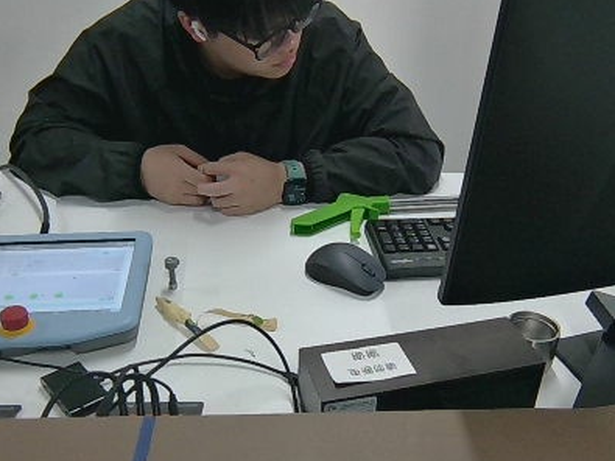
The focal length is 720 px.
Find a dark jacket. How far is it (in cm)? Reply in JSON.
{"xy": [130, 89], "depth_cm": 113.3}
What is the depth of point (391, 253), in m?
0.956
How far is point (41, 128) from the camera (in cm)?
113.3
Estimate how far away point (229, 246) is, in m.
0.987
